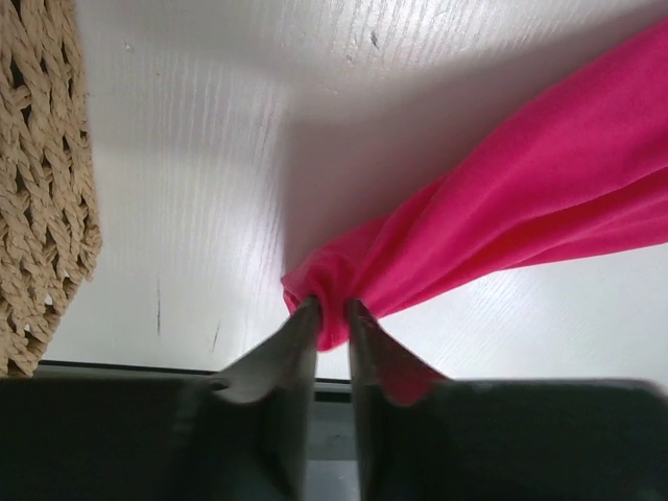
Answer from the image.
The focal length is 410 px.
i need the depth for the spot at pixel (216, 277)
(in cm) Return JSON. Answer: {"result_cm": 26}
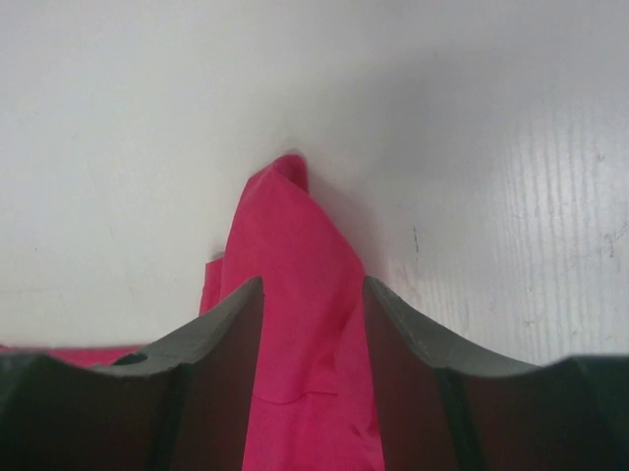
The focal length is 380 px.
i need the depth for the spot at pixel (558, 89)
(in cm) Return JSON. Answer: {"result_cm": 16}
